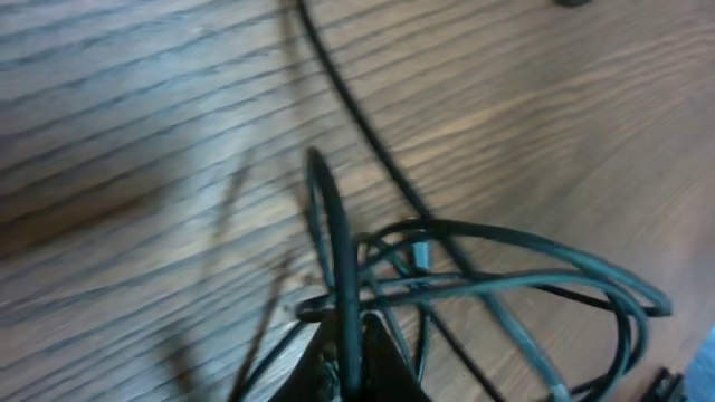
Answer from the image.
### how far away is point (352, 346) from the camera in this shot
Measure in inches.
2.9 inches

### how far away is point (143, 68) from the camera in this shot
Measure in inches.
4.6 inches

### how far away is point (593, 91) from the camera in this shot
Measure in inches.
10.5 inches

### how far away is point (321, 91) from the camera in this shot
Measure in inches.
5.9 inches

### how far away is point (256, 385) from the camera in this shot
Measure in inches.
5.9 inches

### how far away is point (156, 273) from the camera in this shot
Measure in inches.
4.9 inches

